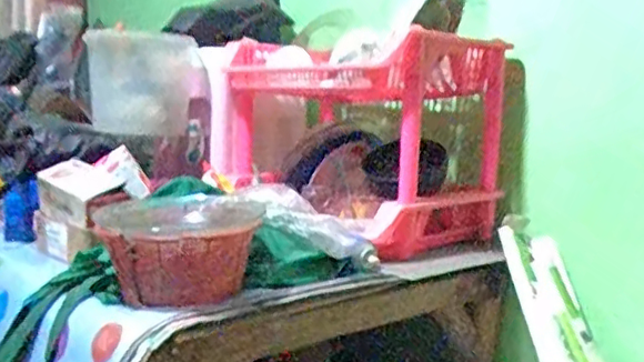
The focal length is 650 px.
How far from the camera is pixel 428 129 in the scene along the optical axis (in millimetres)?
1252

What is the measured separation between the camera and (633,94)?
3.327ft

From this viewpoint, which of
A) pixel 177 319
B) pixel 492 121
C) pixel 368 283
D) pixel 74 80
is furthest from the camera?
pixel 74 80

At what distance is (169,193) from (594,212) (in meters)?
0.68

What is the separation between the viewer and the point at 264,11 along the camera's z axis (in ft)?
4.45

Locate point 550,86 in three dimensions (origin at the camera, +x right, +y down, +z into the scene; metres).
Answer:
(0.381, -0.159, 1.087)

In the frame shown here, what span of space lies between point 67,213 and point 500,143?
741 mm

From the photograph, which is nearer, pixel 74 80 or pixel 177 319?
pixel 177 319

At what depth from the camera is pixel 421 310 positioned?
1.04 metres

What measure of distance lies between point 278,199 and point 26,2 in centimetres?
129.6

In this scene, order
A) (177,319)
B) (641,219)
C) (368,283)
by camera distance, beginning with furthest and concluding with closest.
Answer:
1. (641,219)
2. (368,283)
3. (177,319)

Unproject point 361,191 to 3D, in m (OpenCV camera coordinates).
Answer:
(0.067, 0.018, 1.105)

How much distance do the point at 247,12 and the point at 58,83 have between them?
91.7 centimetres

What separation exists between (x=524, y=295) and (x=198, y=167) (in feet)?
2.30

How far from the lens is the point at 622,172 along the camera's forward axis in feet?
3.43

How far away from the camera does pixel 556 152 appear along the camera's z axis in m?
1.09

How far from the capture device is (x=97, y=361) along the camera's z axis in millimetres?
737

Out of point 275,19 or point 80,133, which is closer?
point 80,133

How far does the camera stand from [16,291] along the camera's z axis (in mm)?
1040

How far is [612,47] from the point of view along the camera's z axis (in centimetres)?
100.5

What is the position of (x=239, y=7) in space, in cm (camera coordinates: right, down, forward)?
(-16.3, -34.2, 128.3)

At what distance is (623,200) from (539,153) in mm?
154

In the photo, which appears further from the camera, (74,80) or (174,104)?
(74,80)
